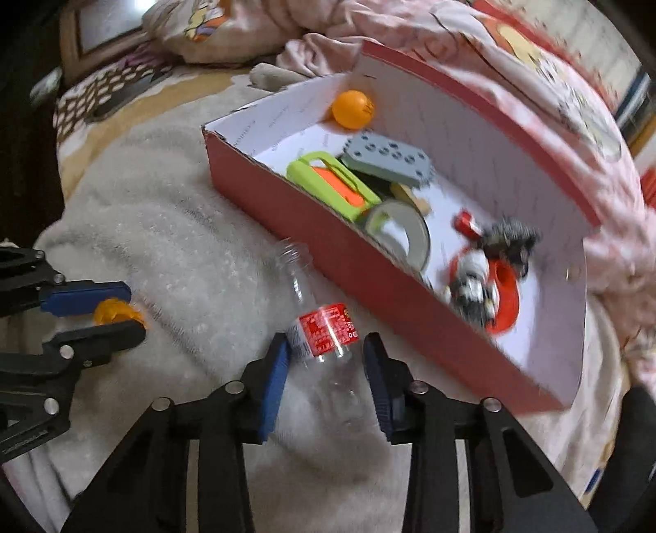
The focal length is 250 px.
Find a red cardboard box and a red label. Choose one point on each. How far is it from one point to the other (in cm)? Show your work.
Red cardboard box: at (311, 229), depth ≈ 11.7 cm
Red label: at (323, 335), depth ≈ 10.3 cm
Difference in the image plane ≈ 4.7 cm
Depth difference = 11.7 - 10.3 = 1.4 cm
Distance = √(difference in the image plane² + depth difference²) = √(4.7² + 1.4²) = 4.9 cm
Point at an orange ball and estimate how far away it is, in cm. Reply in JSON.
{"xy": [351, 109], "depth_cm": 18.9}
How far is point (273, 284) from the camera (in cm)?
13.7
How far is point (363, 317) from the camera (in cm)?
13.8
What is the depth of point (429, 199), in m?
0.190
